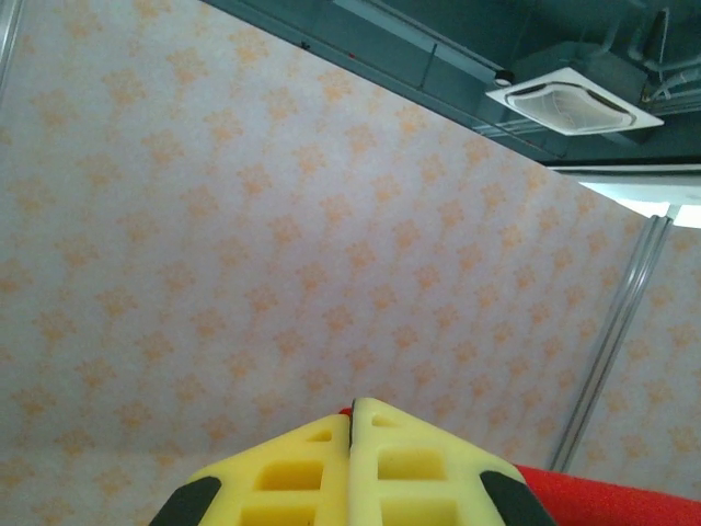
Query: What distance is there between the point at [451, 403] and the point at [425, 249]?
[A] 34 centimeters
[B] 48 centimeters
Result: [A]
Query: Is it the point at [377, 96] or the point at [16, 191] that's closer to the camera?
[A] the point at [377, 96]
[B] the point at [16, 191]
Result: [B]
Query: What is the direct line distance between the point at [19, 347] and the point at [289, 408]?
[A] 44 centimeters
[B] 26 centimeters
[C] 15 centimeters
Result: [A]
Query: Give the depth of the point at [289, 408] relative to the camera.
[A] 165 centimeters
[B] 38 centimeters
[C] 79 centimeters
Result: [C]
Query: By what amount is the point at [451, 403] deeper than the point at [70, 316]?
[A] 25 centimeters
[B] 49 centimeters
Result: [A]
Query: Which is closer: the point at [425, 249], the point at [19, 347]?
[A] the point at [19, 347]
[B] the point at [425, 249]
Result: [A]
Query: How far is it from the point at [16, 191] over to the point at [377, 96]?
[A] 25 centimeters
[B] 120 centimeters
[C] 55 centimeters
[D] 12 centimeters
Result: [C]
